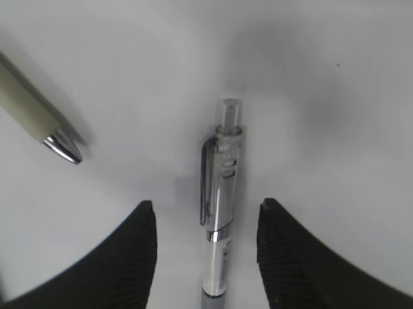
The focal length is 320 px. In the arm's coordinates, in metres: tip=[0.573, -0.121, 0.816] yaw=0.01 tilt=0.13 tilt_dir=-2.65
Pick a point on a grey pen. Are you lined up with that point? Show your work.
Grey pen: at (219, 192)
Spot straight below the gripper: (208, 184)
Gap right in the image ≈ 0.005 m
Gap up in the image ≈ -0.003 m
Image right, in the arm's axes = (cos(yaw), sin(yaw)) = (cos(0.01), sin(0.01)) = (1.000, 0.010)
Image up, in the arm's axes = (-sin(yaw), cos(yaw)) = (-0.010, 1.000)
Move = gap right × image right + gap up × image up = 0.005 × (1.000, 0.010) + (-0.003) × (-0.010, 1.000) = (0.005, -0.003) m
New position = tip + move = (0.573, -0.121) + (0.005, -0.003) = (0.578, -0.124) m
Distance to move = √(0.005² + (-0.003)²) = 0.006 m
Lined up (within 0.02 m)? 0.006 < 0.02, so yes
